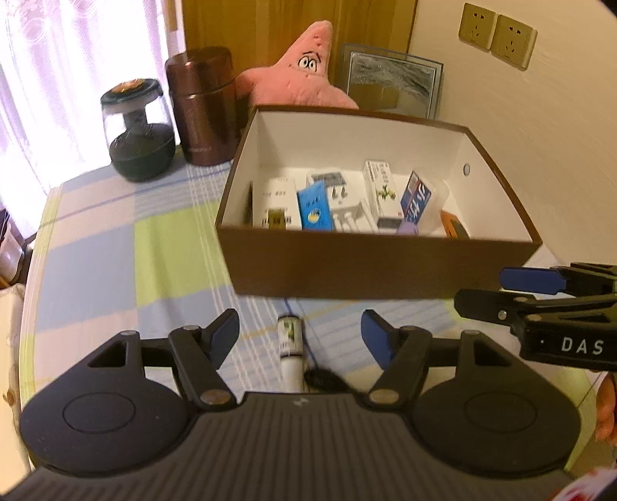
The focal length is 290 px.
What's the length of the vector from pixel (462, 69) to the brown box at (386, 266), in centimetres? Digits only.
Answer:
49.1
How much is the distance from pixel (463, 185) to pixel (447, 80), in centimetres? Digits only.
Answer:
27.7
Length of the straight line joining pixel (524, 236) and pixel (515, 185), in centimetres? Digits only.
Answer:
24.4
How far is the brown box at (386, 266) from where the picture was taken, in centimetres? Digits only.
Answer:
26.1
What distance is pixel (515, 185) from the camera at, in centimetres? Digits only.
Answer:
42.8
